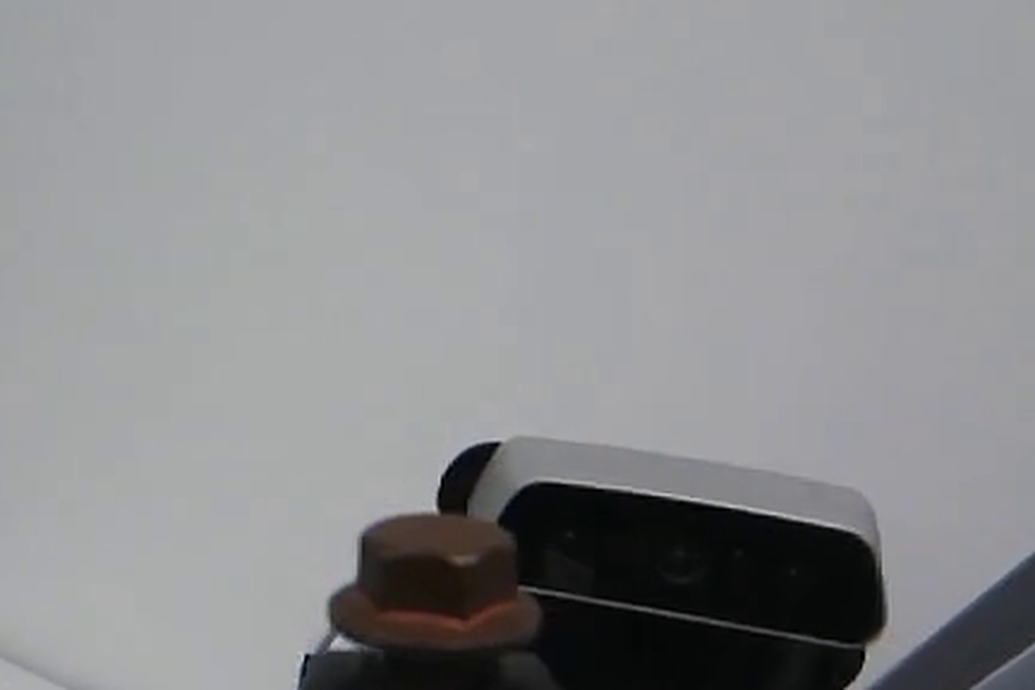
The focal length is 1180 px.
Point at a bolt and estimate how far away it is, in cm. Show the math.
Location: (432, 578)
Endpoints: (350, 583), (518, 583)
Size in pixels = 518 - 350 = 168 px
Real size ≈ 1.6 cm
Distance = focal length · real size / size in pixels = 1180 · 1.6 / 168 = 11.2 cm
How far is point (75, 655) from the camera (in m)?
0.764
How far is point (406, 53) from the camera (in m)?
0.612
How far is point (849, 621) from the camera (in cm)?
21.2
